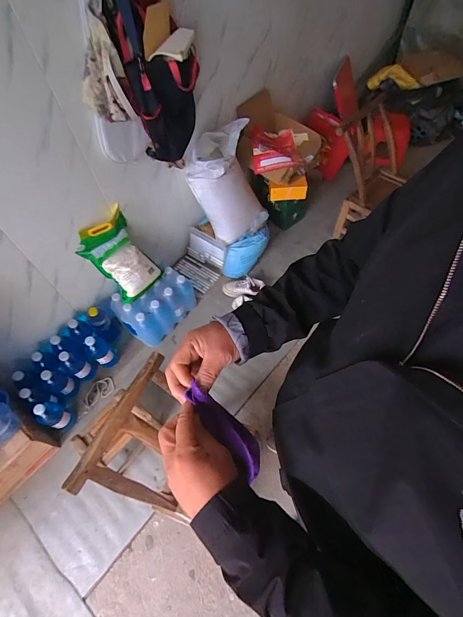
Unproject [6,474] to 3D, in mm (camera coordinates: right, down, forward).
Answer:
(-911, 674, 1286)

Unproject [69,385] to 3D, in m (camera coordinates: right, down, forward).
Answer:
(-0.786, 0.373, 1.535)

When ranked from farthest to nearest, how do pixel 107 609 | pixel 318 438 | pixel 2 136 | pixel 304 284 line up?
1. pixel 107 609
2. pixel 2 136
3. pixel 304 284
4. pixel 318 438

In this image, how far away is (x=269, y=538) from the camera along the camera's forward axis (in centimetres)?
31.6

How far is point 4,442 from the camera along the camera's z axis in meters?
1.23

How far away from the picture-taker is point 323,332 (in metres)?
0.54

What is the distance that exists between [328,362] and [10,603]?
5.392ft

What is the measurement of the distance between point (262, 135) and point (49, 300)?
4.760 feet

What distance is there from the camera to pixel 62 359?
4.725 feet

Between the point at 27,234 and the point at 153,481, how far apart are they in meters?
1.15

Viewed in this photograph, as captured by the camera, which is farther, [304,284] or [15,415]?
[15,415]

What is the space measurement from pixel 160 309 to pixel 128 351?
0.35 metres

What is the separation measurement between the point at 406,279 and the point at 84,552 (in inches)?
62.94

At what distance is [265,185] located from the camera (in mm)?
1971

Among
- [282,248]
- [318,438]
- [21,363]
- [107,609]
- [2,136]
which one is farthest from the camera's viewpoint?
[282,248]

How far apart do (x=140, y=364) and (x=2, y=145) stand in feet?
3.71

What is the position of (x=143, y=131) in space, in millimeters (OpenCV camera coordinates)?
(-347, -700, 1250)

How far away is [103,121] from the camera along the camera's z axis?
3.643 ft

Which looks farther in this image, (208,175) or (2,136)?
(208,175)

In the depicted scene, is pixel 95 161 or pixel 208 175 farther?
pixel 208 175

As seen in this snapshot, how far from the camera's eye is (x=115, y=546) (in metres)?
1.27

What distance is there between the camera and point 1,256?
119.1cm

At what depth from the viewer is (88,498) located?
4.504 feet
